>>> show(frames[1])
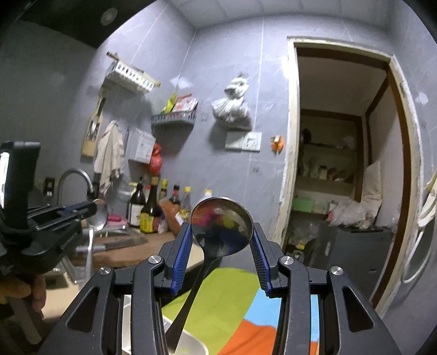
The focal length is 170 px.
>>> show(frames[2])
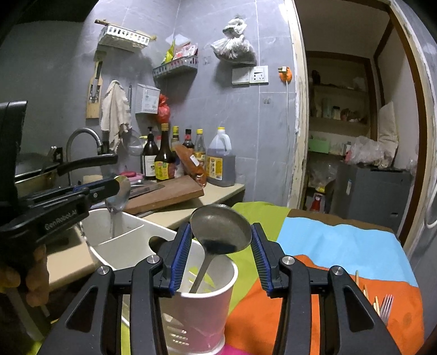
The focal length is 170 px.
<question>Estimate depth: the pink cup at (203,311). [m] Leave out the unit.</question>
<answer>0.082</answer>
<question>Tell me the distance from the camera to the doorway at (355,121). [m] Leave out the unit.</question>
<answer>1.358</answer>
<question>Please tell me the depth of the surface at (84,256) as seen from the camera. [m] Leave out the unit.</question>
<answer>0.228</answer>
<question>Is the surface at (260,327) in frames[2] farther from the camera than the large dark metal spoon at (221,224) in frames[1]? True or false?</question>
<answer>true</answer>
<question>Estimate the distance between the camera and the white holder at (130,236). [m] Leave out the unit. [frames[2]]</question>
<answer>0.162</answer>
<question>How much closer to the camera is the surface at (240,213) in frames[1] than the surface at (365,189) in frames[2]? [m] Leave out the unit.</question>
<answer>0.650</answer>
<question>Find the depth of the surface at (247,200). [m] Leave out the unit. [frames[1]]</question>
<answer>0.750</answer>
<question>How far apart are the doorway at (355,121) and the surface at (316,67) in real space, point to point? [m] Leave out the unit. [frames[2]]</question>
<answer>0.750</answer>
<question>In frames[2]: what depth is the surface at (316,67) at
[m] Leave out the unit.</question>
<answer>1.461</answer>
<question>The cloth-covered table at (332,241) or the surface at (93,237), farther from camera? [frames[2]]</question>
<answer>cloth-covered table at (332,241)</answer>
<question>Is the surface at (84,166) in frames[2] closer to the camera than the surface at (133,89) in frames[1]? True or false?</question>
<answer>true</answer>
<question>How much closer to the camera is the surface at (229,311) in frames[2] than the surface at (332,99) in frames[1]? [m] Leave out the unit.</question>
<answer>1.420</answer>
